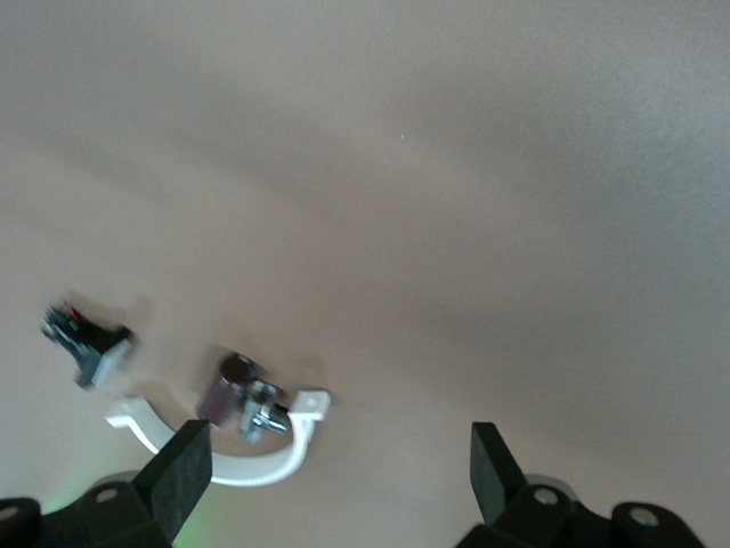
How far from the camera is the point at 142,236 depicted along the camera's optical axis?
30.7 cm

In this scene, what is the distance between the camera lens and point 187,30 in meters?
0.24

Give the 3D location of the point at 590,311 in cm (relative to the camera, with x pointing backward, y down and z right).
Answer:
(-28.9, 2.1, 14.6)

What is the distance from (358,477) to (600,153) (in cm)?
33.4

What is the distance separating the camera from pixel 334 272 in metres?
0.30

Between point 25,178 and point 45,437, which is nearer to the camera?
point 25,178

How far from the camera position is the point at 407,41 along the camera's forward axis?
0.23 meters

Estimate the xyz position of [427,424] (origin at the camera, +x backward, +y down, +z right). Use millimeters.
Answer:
(-362, 119, 48)

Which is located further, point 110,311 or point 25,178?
point 110,311

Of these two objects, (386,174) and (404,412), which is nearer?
(386,174)

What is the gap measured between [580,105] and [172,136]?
23.3 cm

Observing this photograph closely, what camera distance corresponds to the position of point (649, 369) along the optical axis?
305mm

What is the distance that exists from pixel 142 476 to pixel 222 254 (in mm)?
206

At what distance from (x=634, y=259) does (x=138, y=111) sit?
0.31m

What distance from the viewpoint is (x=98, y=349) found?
337mm

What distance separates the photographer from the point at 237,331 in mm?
339

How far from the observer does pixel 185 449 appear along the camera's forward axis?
0.13 m
